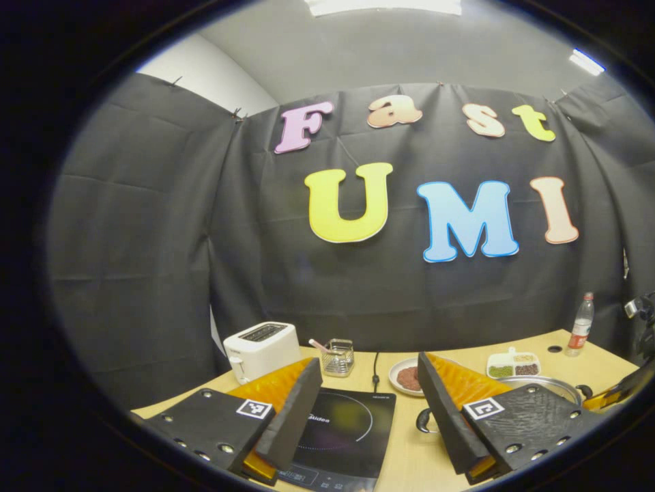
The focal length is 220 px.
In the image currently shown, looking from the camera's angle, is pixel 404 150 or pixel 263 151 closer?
pixel 404 150

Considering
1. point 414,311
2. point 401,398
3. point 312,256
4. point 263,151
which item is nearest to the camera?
point 401,398

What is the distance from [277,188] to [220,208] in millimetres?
338

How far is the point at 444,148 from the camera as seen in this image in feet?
2.293

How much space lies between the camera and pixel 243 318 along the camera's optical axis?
0.902m

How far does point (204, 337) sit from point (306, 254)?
25.09 inches

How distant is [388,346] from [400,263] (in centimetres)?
36.2

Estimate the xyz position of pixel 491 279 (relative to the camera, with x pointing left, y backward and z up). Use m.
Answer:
(-0.574, -0.603, -0.137)

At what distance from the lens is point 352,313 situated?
773 millimetres

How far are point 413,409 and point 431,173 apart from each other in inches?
34.06

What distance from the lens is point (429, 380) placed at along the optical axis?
10.0cm

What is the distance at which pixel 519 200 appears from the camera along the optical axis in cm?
57.7

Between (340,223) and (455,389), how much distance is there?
75.1 centimetres

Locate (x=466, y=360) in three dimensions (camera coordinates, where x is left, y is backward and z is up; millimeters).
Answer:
(-424, -502, -425)

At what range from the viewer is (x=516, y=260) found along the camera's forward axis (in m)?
0.567

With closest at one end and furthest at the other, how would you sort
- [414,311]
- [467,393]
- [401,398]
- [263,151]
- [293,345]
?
1. [467,393]
2. [401,398]
3. [293,345]
4. [414,311]
5. [263,151]

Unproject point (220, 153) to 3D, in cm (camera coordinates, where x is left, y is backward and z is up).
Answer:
(65.0, -104.8, 59.4)

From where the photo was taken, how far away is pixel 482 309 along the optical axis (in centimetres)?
60.2

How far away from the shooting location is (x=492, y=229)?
0.618 meters

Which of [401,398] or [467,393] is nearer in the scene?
[467,393]

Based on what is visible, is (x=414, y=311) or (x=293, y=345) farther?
(x=414, y=311)

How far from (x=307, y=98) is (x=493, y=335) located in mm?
1634

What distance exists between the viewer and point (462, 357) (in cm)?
52.8
